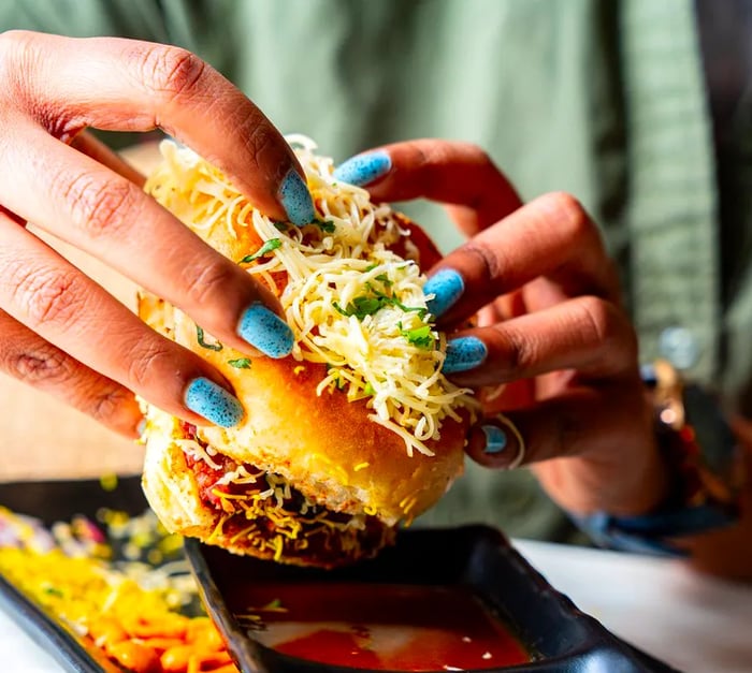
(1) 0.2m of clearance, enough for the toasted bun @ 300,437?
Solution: yes
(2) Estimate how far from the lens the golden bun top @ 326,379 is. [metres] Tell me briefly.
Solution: The distance from the camera to the golden bun top @ 326,379 is 0.31m.
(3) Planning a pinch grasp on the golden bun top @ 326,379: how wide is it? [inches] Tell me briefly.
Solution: The real-world width of the golden bun top @ 326,379 is close to 4in.
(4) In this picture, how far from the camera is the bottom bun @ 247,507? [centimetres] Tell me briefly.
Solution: From the lens, the bottom bun @ 247,507 is about 33cm away.
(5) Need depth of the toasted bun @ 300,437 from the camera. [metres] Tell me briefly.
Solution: From the viewpoint of this photo, the toasted bun @ 300,437 is 0.31m away.
